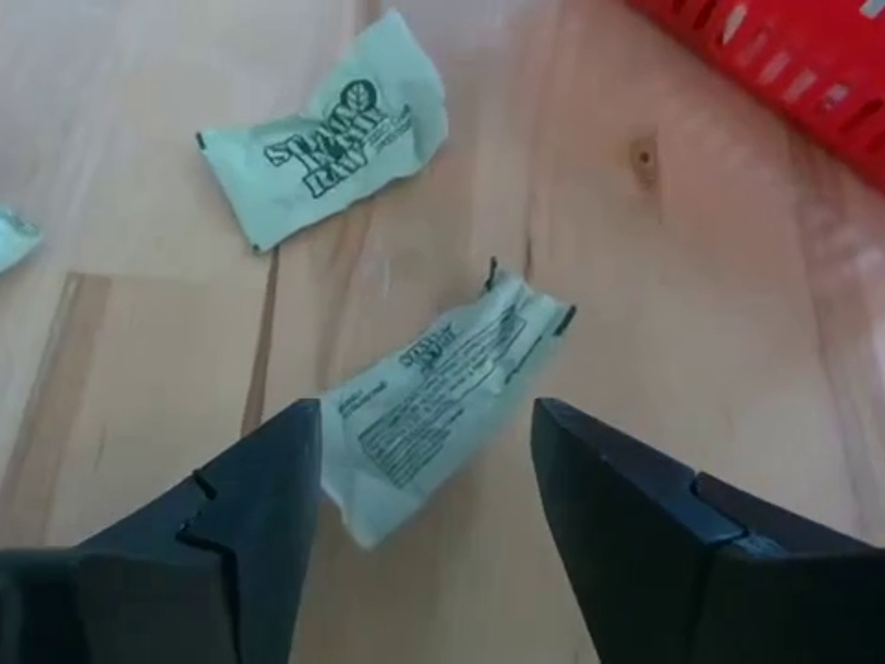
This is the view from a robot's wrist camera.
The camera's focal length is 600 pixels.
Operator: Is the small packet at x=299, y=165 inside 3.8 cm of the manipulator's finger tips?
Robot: No
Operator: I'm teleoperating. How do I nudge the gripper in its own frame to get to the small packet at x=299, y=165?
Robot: Left 2.9 cm / up 4.3 cm / forward 4.2 cm
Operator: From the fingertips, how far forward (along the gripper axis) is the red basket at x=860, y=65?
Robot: 3.8 cm
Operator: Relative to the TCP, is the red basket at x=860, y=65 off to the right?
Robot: Yes
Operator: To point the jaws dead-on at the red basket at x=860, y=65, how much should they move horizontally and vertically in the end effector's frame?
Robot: Right 8.8 cm / up 6.3 cm
